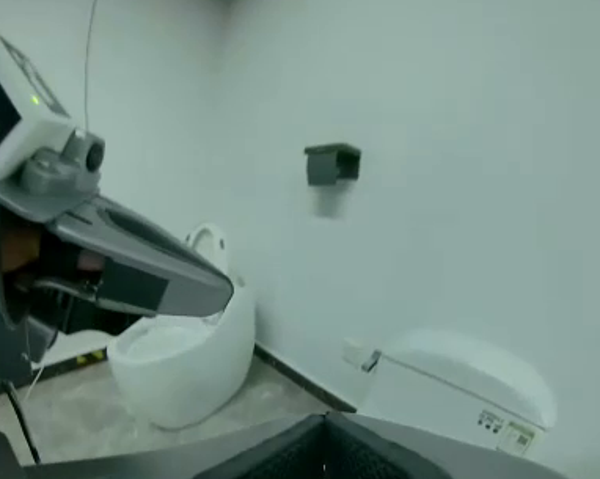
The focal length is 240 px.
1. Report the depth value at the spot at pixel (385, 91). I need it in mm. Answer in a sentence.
The spot at pixel (385, 91) sits about 740mm away.
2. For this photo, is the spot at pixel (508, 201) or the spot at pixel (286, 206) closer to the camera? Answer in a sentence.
The spot at pixel (508, 201) is closest.
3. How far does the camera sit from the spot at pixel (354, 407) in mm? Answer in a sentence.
That's 866mm.
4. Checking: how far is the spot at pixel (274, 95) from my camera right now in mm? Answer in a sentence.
It's roughly 1125mm from the lens.
